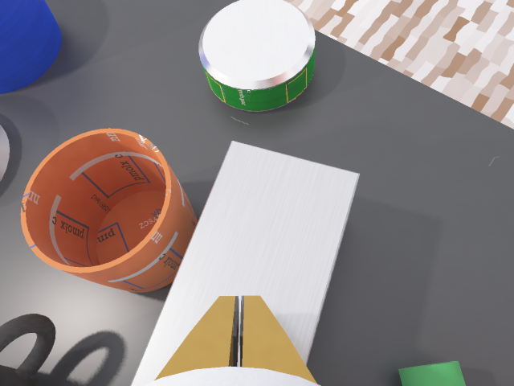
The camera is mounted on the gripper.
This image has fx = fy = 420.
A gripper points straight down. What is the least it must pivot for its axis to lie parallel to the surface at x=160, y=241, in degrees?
Around 1°.
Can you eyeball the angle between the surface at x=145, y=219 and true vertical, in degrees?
Around 90°.
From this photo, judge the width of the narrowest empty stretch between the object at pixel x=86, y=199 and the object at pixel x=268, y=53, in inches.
Around 3 inches.
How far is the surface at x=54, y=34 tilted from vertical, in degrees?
Around 6°.
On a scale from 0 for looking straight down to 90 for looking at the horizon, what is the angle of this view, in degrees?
Around 24°.
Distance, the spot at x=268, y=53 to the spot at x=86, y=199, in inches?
Around 6 inches.
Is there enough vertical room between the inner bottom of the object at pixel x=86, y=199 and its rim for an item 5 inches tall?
Nope.
